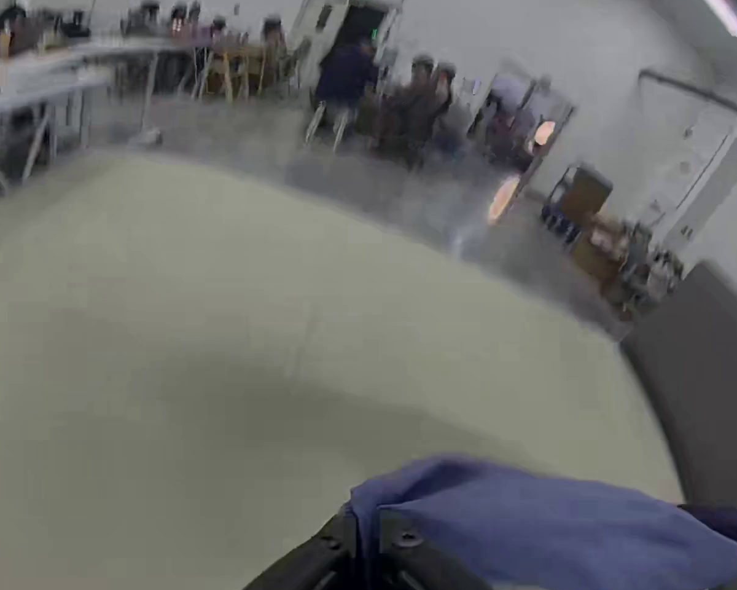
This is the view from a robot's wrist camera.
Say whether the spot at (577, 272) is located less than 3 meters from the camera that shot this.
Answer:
no
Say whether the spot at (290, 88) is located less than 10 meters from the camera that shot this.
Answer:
yes
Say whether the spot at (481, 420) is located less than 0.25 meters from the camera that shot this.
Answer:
no
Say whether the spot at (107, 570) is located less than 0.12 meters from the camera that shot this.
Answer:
no
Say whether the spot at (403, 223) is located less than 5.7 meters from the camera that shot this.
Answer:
yes
